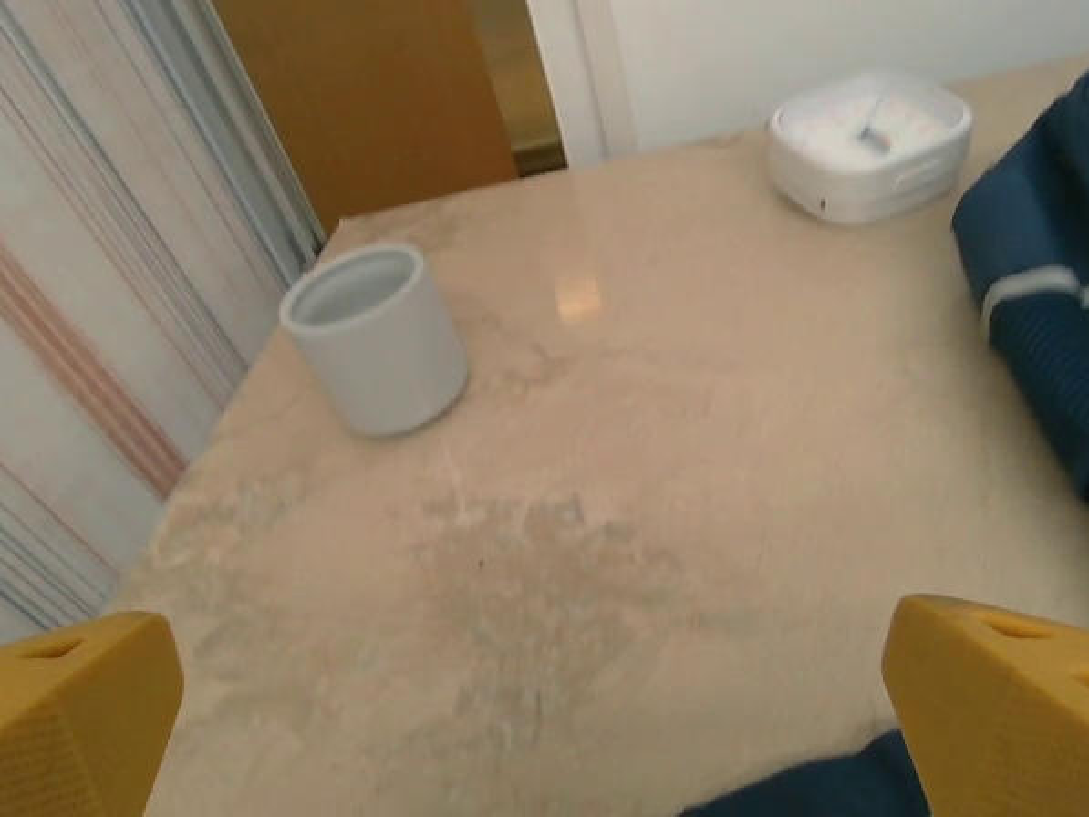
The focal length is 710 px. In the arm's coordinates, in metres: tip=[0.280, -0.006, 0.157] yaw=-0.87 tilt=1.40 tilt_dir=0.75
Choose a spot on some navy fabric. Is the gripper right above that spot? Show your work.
Navy fabric: pixel (1033, 214)
Where the gripper would land: below the image
Gap right in the image ≈ 0.187 m
Gap up in the image ≈ 0.210 m
Image right, in the arm's axes = (cos(yaw), sin(yaw)) = (cos(-0.87), sin(-0.87)) = (0.645, -0.764)
Image up, in the arm's axes = (-sin(yaw), cos(yaw)) = (0.764, 0.645)
Move = gap right * image right + gap up * image up = 0.187 * (0.645, -0.764) + 0.210 * (0.764, 0.645) = (0.281, -0.007) m
Goal = tip + move = (0.280, -0.006) + (0.281, -0.007) = (0.561, -0.013) m
Length of the move = sqrt(0.281^2 + (-0.007)^2) = 0.281 m
Lined up (within 0.02 m)? 0.281 >= 0.02, so no
